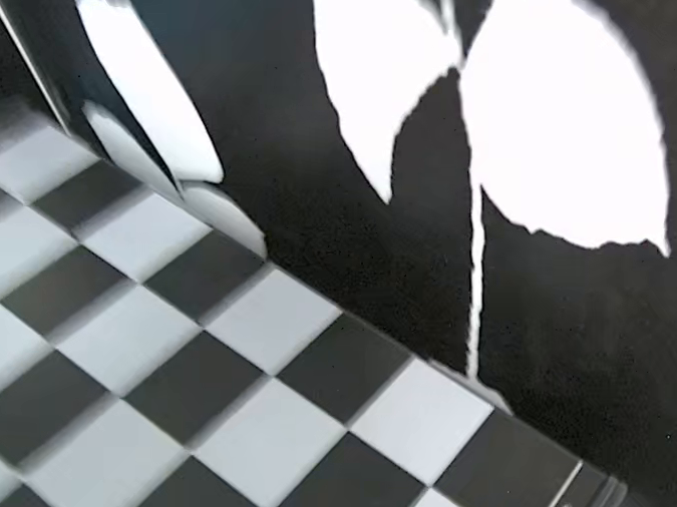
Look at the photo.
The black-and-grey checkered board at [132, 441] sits 27.3 centimeters from the camera.
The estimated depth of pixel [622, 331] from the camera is 22.3 centimeters.
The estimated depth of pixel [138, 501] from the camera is 25.5 centimeters.
